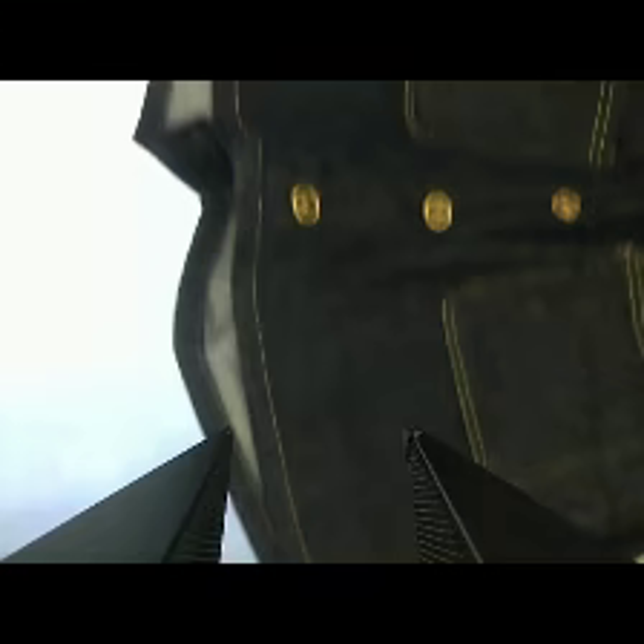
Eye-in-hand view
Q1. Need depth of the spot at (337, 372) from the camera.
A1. about 40.8 cm

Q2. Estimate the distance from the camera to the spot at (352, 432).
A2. about 40.3 cm

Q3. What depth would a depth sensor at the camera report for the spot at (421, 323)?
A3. about 42.1 cm

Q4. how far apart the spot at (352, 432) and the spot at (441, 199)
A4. about 15.8 cm

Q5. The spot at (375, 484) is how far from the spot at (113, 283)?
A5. about 19.1 cm

